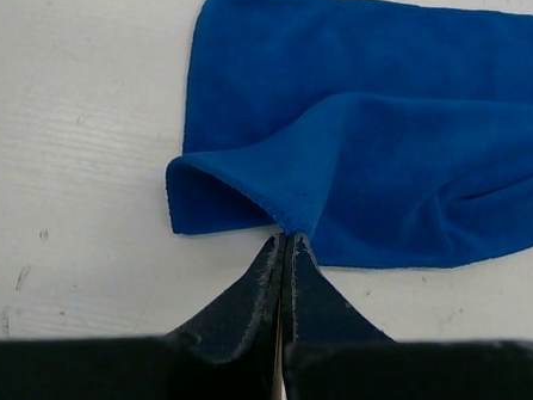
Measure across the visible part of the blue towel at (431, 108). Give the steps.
True size ≈ 16.6 cm
Opposite edges: (422, 265), (438, 8)
Apparent size = √((438 - 422)² + (265 - 8)²) = 257 px
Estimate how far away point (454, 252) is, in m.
0.28
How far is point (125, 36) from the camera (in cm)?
25.6
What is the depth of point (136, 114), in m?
0.25
